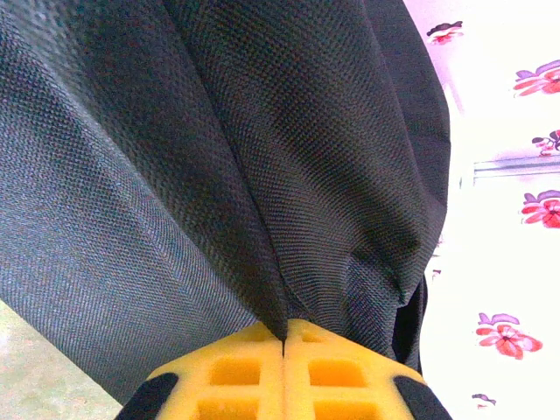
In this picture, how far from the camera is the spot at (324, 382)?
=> 7.0 cm.
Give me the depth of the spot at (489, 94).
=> 55.3 cm.
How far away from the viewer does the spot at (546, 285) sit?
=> 67.6 cm.
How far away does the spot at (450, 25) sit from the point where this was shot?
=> 43.6 cm.
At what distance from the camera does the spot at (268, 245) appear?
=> 8.0 cm.
